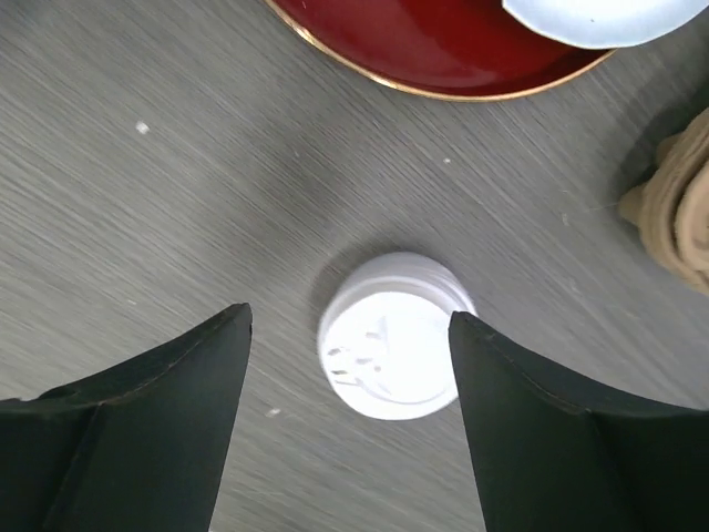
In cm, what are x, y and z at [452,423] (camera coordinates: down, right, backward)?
(11.5, 7.0, -31.3)

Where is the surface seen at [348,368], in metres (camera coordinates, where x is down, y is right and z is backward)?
(0.055, -0.004, -0.234)

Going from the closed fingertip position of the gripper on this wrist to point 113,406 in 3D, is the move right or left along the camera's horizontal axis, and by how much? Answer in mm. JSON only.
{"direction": "left", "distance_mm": 34}

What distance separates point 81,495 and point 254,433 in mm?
236

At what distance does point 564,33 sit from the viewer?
0.216 metres

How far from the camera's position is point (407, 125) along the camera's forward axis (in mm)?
255

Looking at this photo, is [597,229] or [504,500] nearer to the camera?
[504,500]

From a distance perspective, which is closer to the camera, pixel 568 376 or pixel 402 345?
pixel 568 376

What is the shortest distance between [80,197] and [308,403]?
18.1cm

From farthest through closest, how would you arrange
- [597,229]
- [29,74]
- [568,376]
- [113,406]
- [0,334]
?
[597,229], [0,334], [29,74], [568,376], [113,406]

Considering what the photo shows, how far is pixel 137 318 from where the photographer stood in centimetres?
25.0

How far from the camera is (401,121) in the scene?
0.254 m

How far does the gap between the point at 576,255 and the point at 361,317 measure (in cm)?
17.2

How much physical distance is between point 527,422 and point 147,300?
8.94 inches

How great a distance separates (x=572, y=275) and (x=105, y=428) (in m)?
0.307

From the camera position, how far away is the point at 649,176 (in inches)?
11.68

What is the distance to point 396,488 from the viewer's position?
12.48 inches

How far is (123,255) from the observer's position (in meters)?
0.240

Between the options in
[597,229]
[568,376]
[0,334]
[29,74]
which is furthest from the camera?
[597,229]

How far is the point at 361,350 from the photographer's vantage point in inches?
9.13

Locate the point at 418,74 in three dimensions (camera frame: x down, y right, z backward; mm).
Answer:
(-107, 35, -243)

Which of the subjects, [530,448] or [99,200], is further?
[99,200]

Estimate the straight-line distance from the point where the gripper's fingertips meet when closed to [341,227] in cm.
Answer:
12.0

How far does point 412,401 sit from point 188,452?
170mm

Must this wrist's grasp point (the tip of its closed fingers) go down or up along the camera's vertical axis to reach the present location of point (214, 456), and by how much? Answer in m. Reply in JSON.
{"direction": "down", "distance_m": 0.031}

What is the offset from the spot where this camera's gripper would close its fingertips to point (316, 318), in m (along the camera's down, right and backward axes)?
(0.015, -0.022, -0.122)

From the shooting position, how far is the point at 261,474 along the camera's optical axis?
0.291 m
